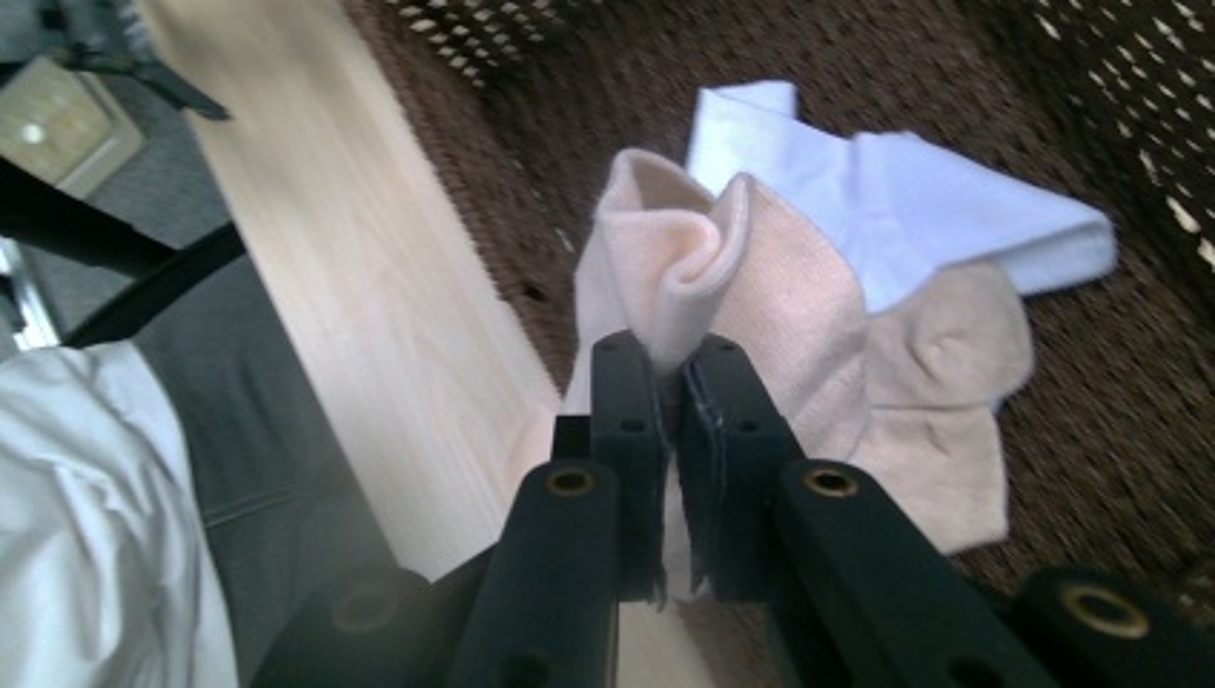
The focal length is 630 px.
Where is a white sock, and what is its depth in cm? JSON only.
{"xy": [921, 193], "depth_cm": 27.9}
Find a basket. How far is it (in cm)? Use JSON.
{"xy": [1119, 417], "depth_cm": 27.5}
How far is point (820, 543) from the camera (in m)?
0.060
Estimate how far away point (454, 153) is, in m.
0.242
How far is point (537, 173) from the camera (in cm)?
33.9
